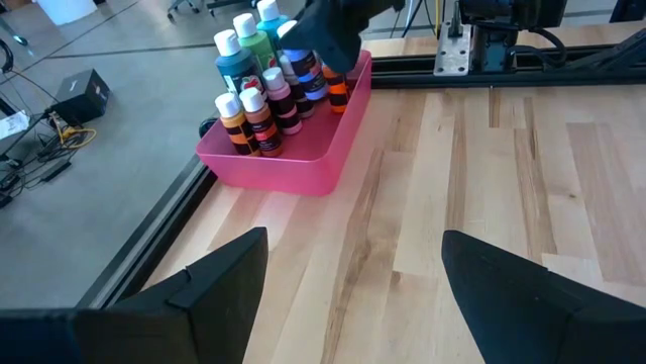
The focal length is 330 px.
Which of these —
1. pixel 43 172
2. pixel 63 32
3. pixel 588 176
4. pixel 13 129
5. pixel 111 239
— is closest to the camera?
pixel 588 176

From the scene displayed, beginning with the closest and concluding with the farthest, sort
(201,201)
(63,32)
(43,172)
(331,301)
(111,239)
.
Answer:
(331,301)
(201,201)
(111,239)
(43,172)
(63,32)

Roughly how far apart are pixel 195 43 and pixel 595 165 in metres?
3.636

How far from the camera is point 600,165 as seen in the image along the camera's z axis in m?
0.352

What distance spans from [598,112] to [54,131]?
3338mm

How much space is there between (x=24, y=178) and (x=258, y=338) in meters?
2.807

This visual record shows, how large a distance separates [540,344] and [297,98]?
1.544ft

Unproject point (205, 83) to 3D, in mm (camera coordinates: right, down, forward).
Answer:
(-981, -825, 2651)

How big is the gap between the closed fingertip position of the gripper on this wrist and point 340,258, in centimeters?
24.2

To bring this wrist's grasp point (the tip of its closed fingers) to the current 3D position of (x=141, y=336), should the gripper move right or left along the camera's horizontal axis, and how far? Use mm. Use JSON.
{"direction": "left", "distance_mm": 36}

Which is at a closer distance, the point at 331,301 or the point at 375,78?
the point at 331,301

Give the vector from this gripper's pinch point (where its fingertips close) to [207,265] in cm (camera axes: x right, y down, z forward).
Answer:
(-3.8, 0.0, -3.3)

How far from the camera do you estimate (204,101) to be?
2.454 metres

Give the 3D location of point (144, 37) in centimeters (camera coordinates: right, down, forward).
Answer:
(-210.1, -170.3, 375.6)

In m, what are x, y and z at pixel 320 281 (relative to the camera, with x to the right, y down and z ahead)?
(-0.006, 0.098, 0.331)

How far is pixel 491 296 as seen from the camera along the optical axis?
80 mm

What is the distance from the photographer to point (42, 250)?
67.77 inches

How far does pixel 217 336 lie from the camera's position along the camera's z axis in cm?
7.0

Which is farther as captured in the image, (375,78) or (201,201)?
(375,78)

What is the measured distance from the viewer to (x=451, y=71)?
49.7cm

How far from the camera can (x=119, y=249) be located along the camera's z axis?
1609 millimetres

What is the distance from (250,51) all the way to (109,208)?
183.5cm

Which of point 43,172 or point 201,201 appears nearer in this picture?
point 201,201

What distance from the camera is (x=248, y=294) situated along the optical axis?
89mm

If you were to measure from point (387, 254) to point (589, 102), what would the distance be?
341 millimetres

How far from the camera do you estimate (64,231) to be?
5.882 feet

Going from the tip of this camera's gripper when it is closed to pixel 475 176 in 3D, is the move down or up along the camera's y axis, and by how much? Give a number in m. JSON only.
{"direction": "up", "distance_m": 0.029}
